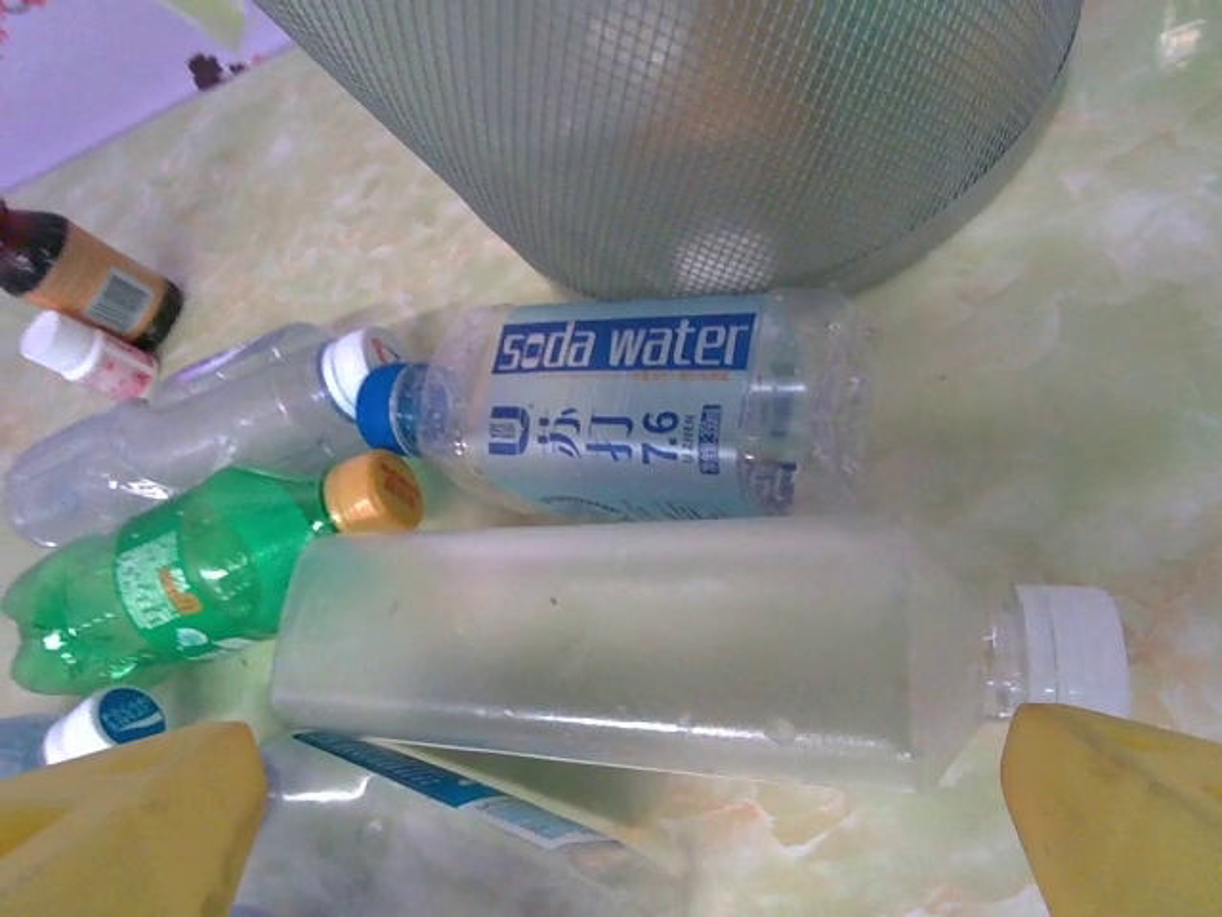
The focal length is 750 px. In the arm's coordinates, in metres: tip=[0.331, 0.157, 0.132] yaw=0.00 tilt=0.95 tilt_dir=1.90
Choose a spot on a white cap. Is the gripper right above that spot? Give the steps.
White cap: at (1072, 621)
Going straight down, the gripper lands at: (768, 771)
Error right in the picture ~ 0.060 m
Error up in the picture ~ 0.025 m
Picture right, in the arm's axes = (cos(yaw), sin(yaw)) = (cos(0.00), sin(0.00)) = (1.000, 0.000)
Picture up, in the arm's axes = (-sin(yaw), cos(yaw)) = (0.000, 1.000)
Move = error right * picture right + error up * picture up = 0.060 * (1.000, 0.000) + 0.025 * (0.000, 1.000) = (0.060, 0.025) m
New position = tip + move = (0.331, 0.157) + (0.060, 0.025) = (0.391, 0.182) m
Length of the move = sqrt(0.060**2 + 0.025**2) = 0.065 m
Lined up (within 0.02 m)? 0.065 >= 0.02, so no
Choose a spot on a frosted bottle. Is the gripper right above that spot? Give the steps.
Frosted bottle: at (812, 650)
Going straight down, the gripper lands at: (768, 771)
Error right in the picture ~ 0.013 m
Error up in the picture ~ 0.022 m
Picture right, in the arm's axes = (cos(yaw), sin(yaw)) = (cos(0.00), sin(0.00)) = (1.000, 0.000)
Picture up, in the arm's axes = (-sin(yaw), cos(yaw)) = (0.000, 1.000)
Move = error right * picture right + error up * picture up = 0.013 * (1.000, 0.000) + 0.022 * (0.000, 1.000) = (0.013, 0.022) m
New position = tip + move = (0.331, 0.157) + (0.013, 0.022) = (0.344, 0.179) m
Length of the move = sqrt(0.013**2 + 0.022**2) = 0.026 m
Lined up (within 0.02 m)? 0.026 >= 0.02, so no
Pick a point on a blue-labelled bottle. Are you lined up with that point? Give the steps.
Blue-labelled bottle: at (711, 405)
Going straight down, the gripper lands at: (768, 771)
Error right in the picture ~ -0.003 m
Error up in the picture ~ 0.080 m
Picture right, in the arm's axes = (cos(yaw), sin(yaw)) = (cos(0.00), sin(0.00)) = (1.000, 0.000)
Picture up, in the arm's axes = (-sin(yaw), cos(yaw)) = (0.000, 1.000)
Move = error right * picture right + error up * picture up = -0.003 * (1.000, 0.000) + 0.080 * (0.000, 1.000) = (-0.003, 0.080) m
New position = tip + move = (0.331, 0.157) + (-0.003, 0.080) = (0.328, 0.237) m
Length of the move = sqrt((-0.003)**2 + 0.080**2) = 0.080 m
Lined up (within 0.02 m)? 0.080 >= 0.02, so no
